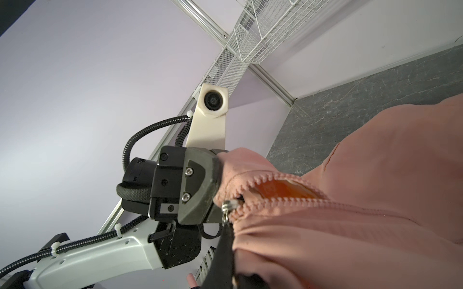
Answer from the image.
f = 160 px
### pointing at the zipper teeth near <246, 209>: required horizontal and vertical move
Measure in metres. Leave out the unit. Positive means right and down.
[+0.008, -0.018]

